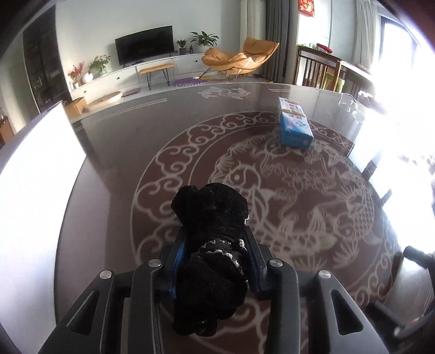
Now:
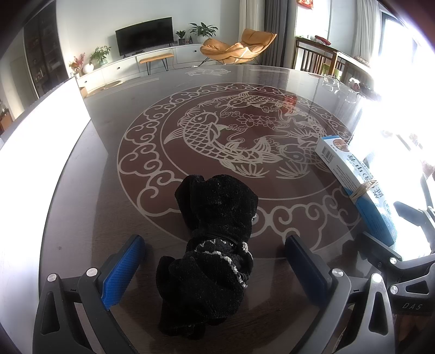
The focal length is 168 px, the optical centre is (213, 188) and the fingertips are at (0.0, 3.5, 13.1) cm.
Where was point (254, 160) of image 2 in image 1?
[311, 249]
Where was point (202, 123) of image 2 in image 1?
[243, 187]
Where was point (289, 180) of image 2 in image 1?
[343, 267]
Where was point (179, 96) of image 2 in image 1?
[199, 133]
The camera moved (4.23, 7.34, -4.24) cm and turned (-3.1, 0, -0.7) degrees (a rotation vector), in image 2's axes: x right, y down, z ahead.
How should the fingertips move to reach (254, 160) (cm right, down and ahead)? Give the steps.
In image 1: (311, 249)
Lens distortion: too large to triangulate
Depth by eye ≈ 16.3 cm
Right of the camera = (x − centre x) × depth ÷ focal length = (254 − 213) × 16.3 ÷ 168 = 4.0 cm
Down from the camera = (y − centre y) × depth ÷ focal length = (160 − 188) × 16.3 ÷ 168 = -2.7 cm
From the fingertips = (right, down, depth) − fingertips = (4.0, -2.7, 16.3) − (0.0, 3.5, 13.1) = (4.0, -6.2, 3.2) cm
Between the fingers? no
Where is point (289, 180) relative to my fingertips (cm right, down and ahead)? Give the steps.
In image 1: (343, 267)
Lens distortion: too large to triangulate
Depth by eye ≈ 14.8 cm
Right of the camera ≈ 7.2 cm
Down from the camera ≈ -0.8 cm
From the fingertips = (right, down, depth) − fingertips = (7.2, -0.8, 14.8) − (0.0, 3.5, 13.1) = (7.2, -4.3, 1.7) cm
Between the fingers? no
